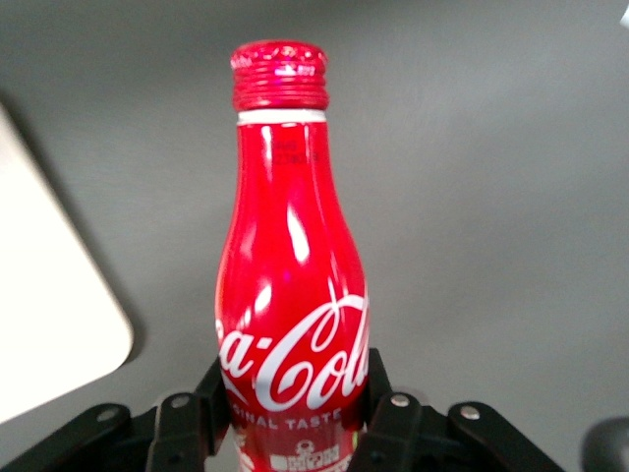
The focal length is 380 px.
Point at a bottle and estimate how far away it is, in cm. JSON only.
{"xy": [293, 302], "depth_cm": 11.0}
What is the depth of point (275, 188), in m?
0.112
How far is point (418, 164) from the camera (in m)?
0.336
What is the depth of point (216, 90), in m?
0.315
